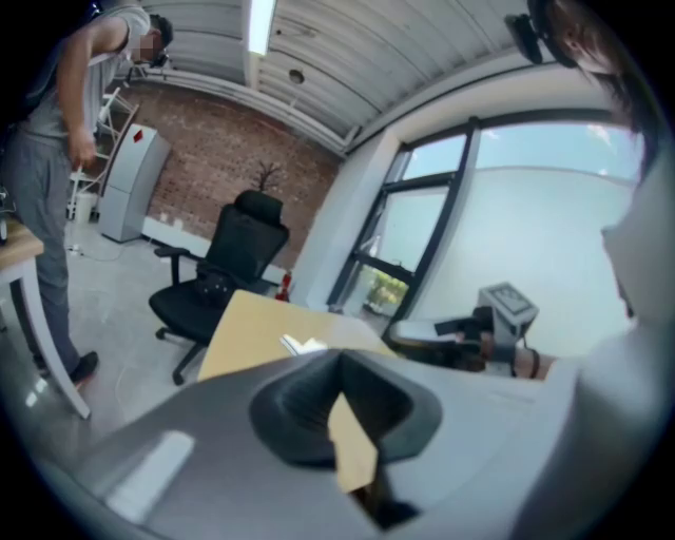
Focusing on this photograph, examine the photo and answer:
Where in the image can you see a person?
(53, 158)

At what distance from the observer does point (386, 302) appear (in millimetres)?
1411

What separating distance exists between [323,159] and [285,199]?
96.2 cm

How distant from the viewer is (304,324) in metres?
0.548

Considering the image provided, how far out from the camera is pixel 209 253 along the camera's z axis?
0.903 metres

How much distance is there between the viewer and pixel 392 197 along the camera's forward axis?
1.656 m

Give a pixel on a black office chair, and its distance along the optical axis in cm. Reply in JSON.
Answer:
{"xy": [228, 274], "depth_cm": 93.6}

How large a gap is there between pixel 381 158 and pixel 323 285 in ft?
5.304

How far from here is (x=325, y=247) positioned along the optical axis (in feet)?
5.847

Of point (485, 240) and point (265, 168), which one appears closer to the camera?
point (485, 240)

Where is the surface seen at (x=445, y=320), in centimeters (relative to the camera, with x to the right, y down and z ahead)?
(12.5, 5.8, 16.2)

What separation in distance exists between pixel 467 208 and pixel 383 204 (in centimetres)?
94.4

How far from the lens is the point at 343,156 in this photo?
2.448 meters

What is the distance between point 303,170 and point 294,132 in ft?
2.229

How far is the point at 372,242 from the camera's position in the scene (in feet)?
5.750

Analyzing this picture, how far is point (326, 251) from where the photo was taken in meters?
1.696

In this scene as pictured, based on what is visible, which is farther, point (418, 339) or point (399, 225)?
point (399, 225)

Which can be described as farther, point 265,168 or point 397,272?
point 265,168

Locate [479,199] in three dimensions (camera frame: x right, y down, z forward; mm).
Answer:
(955, -484, 823)
